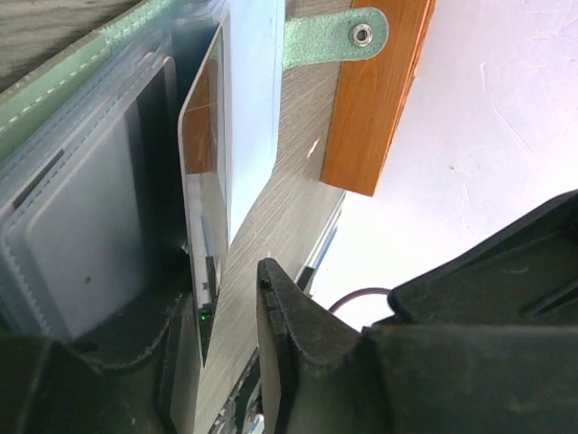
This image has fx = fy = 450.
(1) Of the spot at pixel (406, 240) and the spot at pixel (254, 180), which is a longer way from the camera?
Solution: the spot at pixel (406, 240)
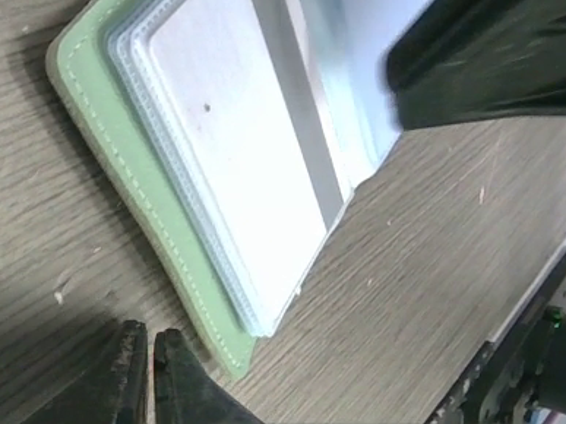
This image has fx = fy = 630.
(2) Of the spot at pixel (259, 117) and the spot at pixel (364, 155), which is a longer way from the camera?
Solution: the spot at pixel (364, 155)
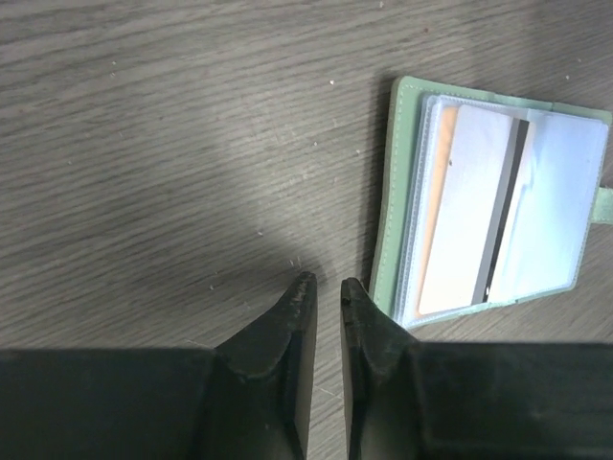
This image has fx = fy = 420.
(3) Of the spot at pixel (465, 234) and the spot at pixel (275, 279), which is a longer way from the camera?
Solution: the spot at pixel (465, 234)
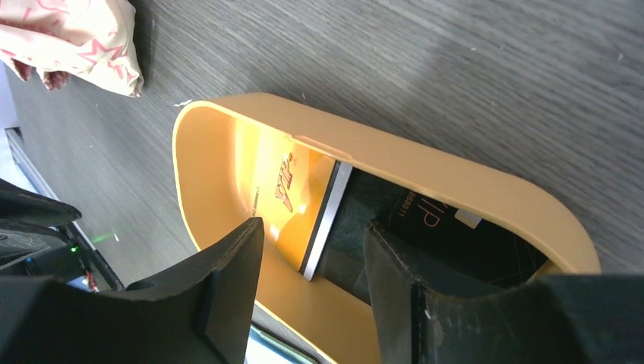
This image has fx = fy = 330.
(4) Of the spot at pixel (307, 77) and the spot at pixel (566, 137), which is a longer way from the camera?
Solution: the spot at pixel (307, 77)
